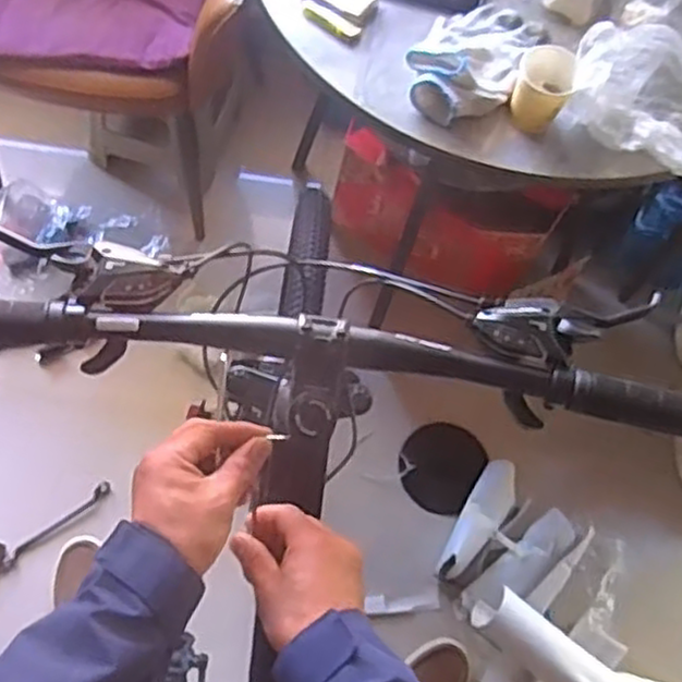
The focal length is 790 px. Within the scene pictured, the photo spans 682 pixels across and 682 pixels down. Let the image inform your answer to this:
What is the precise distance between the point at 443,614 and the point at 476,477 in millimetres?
245

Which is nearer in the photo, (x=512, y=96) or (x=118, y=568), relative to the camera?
(x=118, y=568)

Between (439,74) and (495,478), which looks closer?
(439,74)

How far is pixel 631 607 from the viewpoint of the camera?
4.581 feet

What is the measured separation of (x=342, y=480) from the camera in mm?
1419

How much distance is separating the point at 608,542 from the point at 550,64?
33.83 inches

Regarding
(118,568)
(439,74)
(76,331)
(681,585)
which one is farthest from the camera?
(681,585)

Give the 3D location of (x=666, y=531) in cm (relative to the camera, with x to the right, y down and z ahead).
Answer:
(60.0, 35.4, 151.0)

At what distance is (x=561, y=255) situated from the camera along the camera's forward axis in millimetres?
1584

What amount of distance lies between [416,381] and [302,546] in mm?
861

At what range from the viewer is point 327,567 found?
1.893 ft

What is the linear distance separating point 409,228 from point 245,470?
746 millimetres

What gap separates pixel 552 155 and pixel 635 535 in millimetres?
827

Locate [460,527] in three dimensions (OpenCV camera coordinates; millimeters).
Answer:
(196, 312, 1329)

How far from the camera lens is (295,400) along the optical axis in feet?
1.906

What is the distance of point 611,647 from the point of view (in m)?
1.354

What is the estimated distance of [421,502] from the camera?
4.667 ft

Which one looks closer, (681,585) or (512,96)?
(512,96)

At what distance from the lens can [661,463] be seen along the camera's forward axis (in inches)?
58.37

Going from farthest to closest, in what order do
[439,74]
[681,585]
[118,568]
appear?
[681,585] > [439,74] > [118,568]

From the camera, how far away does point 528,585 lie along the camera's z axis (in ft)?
4.383

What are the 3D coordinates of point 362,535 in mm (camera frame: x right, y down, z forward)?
(35, 348, 1410)

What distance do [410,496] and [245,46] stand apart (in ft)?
2.894
